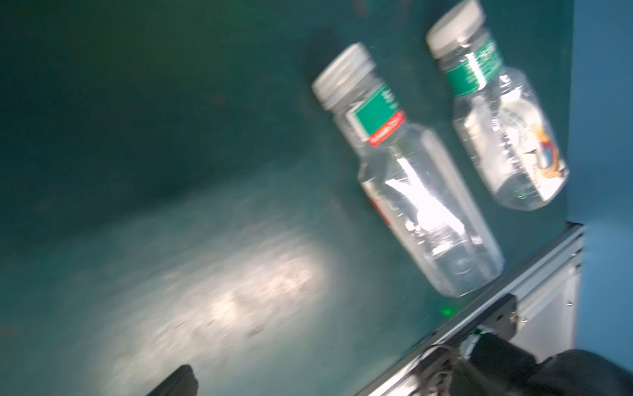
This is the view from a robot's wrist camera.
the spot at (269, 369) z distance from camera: 8.2 inches
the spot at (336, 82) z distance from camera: 7.0 inches
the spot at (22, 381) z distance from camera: 5.5 inches
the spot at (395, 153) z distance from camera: 7.4 inches
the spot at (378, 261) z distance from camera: 9.7 inches
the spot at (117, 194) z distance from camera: 6.1 inches
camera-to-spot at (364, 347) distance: 9.9 inches
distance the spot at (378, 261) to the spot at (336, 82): 6.1 inches
